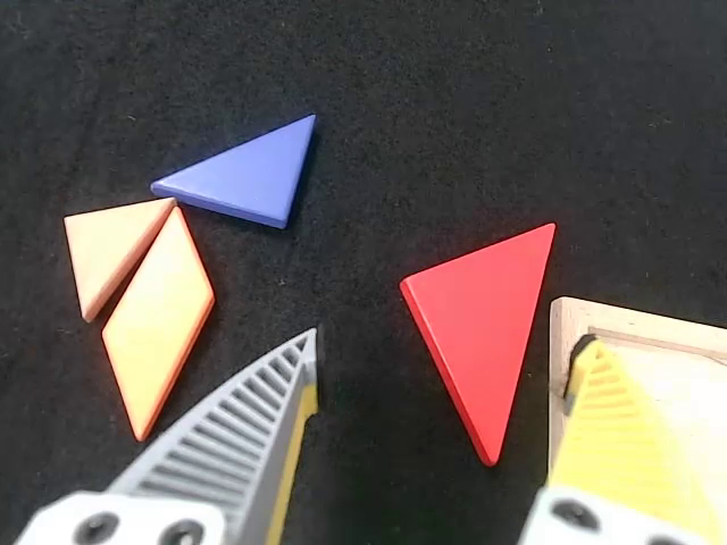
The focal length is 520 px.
* **more distant of the orange parallelogram at (159, 311) / the spot at pixel (55, 18):** The spot at pixel (55, 18)
* **the spot at pixel (476, 57) camera distance:** 24 centimeters
* **the violet-blue triangle at (245, 175) distance to camera:** 19 centimeters
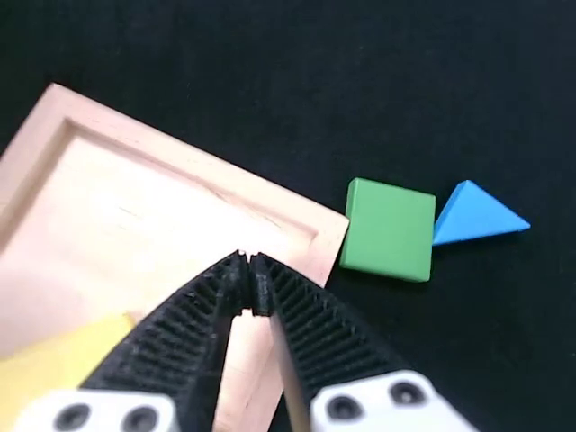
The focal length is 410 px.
* **the blue triangle at (472, 216) camera distance:** 17 centimeters
* **the spot at pixel (126, 359) distance to camera:** 9 centimeters
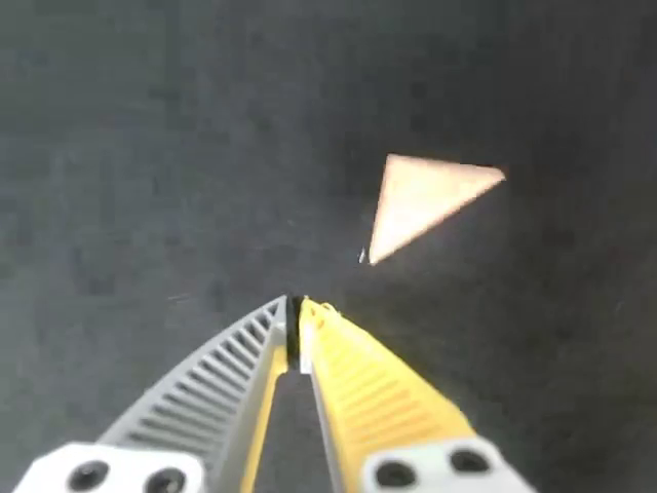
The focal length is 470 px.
* **the tan triangle at (426, 200) camera distance:** 14 centimeters
* **the spot at pixel (510, 457) distance to camera:** 19 centimeters
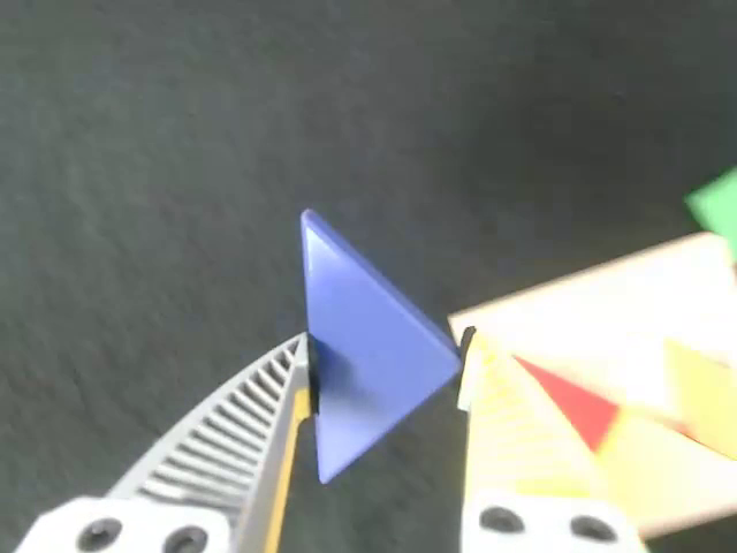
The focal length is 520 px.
* **the spot at pixel (304, 517) camera distance:** 25 centimeters
* **the spot at pixel (76, 517) distance to camera:** 7 centimeters
